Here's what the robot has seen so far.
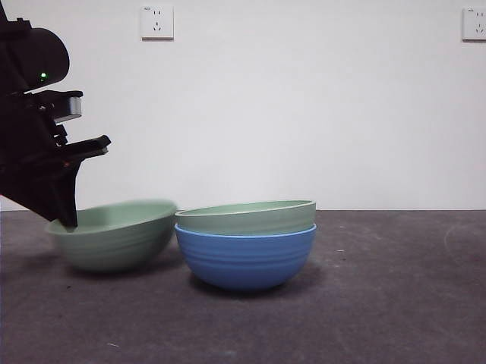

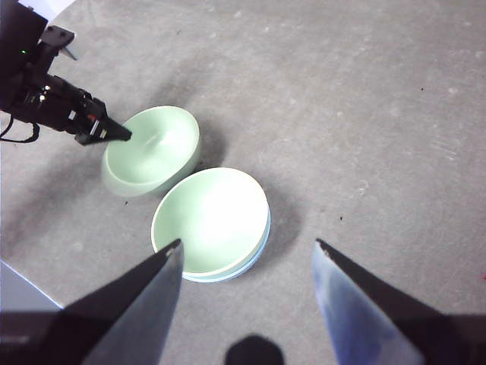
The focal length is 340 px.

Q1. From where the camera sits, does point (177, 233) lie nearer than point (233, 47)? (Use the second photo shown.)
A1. Yes

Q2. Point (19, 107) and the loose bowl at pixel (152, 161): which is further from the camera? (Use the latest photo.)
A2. The more distant is the loose bowl at pixel (152, 161).

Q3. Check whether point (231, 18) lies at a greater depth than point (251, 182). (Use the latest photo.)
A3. Yes

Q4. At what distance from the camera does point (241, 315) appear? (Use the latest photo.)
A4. It's about 38.9 cm away.

